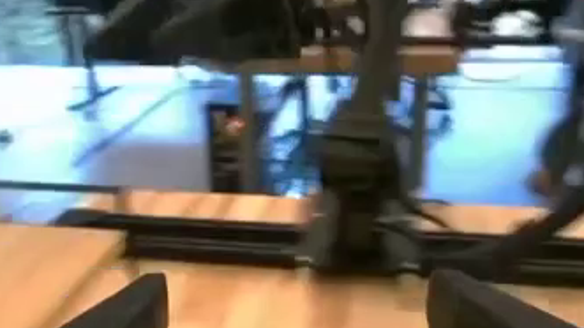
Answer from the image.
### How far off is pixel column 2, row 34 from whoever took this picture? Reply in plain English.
4.594m or so.

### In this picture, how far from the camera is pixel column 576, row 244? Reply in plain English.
Pixel column 576, row 244 sits about 0.629m away.

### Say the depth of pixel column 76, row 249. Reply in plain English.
Estimated at 0.377m.

